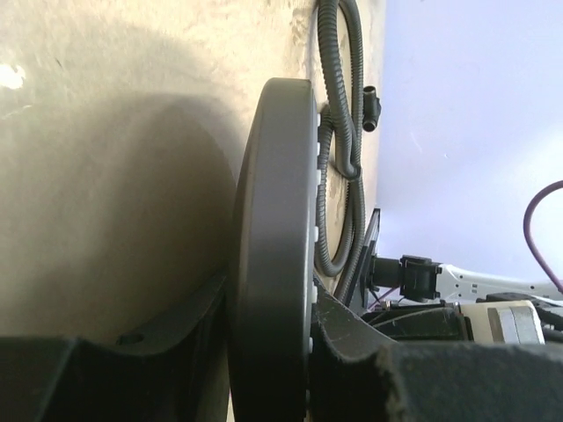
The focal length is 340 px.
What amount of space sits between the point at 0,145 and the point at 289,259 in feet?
0.19

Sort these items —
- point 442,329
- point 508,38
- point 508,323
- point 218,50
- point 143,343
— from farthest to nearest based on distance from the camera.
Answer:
point 508,38, point 442,329, point 508,323, point 218,50, point 143,343

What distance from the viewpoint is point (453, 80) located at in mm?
836

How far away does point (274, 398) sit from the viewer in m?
0.07

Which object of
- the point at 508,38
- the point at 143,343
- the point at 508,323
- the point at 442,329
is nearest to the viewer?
the point at 143,343

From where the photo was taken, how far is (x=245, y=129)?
159mm

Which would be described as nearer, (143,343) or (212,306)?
(143,343)

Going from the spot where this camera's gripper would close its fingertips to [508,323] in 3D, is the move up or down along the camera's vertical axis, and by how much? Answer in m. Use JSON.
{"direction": "down", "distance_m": 0.054}

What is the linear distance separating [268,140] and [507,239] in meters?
1.01

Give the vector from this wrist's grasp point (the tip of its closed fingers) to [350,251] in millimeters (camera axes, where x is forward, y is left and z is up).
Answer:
(301, -91, -24)

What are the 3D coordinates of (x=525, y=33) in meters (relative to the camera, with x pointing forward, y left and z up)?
(0.763, -0.537, 0.405)

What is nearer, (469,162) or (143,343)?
(143,343)

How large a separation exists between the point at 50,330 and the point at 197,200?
0.204 ft

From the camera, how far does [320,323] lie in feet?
0.27

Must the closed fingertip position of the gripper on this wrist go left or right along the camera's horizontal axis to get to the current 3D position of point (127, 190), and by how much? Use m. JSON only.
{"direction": "left", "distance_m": 0.035}

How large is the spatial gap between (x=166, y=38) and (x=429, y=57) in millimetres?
895

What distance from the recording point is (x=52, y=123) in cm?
7.2

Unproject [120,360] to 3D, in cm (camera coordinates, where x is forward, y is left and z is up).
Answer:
(4.2, 2.0, -1.8)

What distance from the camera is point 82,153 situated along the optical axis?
7.9 cm

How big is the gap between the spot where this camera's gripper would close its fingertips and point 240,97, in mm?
77

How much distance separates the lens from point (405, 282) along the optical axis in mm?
701

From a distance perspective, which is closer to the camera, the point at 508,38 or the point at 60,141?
the point at 60,141

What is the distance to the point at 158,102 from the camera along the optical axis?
0.10 metres

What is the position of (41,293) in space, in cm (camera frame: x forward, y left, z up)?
(7.3, 5.3, -1.7)

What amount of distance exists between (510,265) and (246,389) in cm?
104.4

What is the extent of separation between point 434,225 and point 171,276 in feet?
3.14

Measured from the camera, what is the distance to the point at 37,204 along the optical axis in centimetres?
7.0
